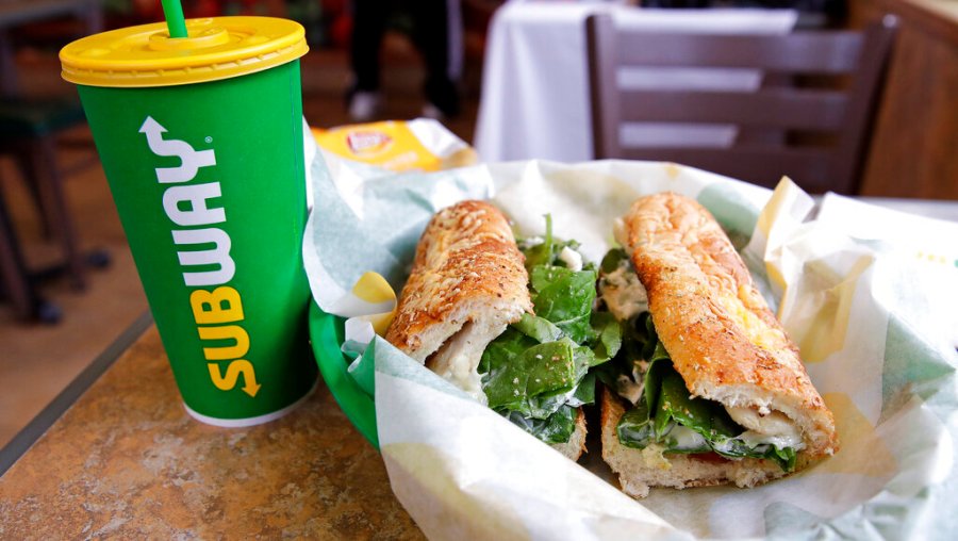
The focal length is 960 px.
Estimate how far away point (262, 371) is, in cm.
41.7
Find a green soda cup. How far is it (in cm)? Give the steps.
Location: (210, 199)
Opposite edges: (162, 23), (258, 423)
Size in pixels = √((258 − 162)² + (423 − 23)²) = 411 px
Real size ≈ 16.3 cm
Distance = focal length × real size ÷ size in pixels = 960 × 16.3 ÷ 411 = 38.1 cm
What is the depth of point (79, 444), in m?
0.412
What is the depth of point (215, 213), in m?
0.376
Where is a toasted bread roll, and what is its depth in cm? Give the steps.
Location: (714, 348)
Opposite edges: (665, 195), (757, 482)
Size in pixels = √((757 − 665)² + (482 − 195)²) = 301 px
Real size ≈ 12.5 cm
Distance = focal length × real size ÷ size in pixels = 960 × 12.5 ÷ 301 = 39.9 cm
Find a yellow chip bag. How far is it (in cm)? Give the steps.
Location: (397, 144)
Opposite edges: (314, 137), (474, 150)
Size in pixels = √((474 − 314)² + (150 − 137)²) = 161 px
Real size ≈ 9.8 cm
Distance = focal length × real size ÷ size in pixels = 960 × 9.8 ÷ 161 = 58.4 cm
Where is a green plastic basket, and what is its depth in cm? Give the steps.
Location: (339, 372)
Opposite edges: (311, 304), (377, 448)
Size in pixels = √((377 − 311)² + (448 − 304)²) = 158 px
Real size ≈ 6.5 cm
Distance = focal length × real size ÷ size in pixels = 960 × 6.5 ÷ 158 = 39.5 cm
